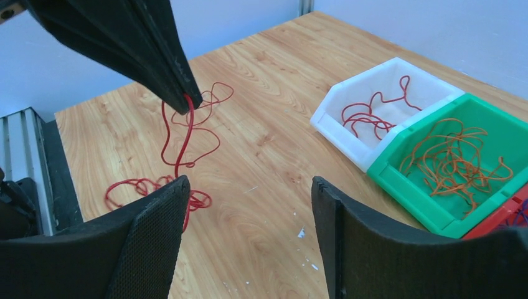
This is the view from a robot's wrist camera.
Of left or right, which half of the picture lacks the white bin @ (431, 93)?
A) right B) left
B)
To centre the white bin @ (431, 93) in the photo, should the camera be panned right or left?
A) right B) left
A)
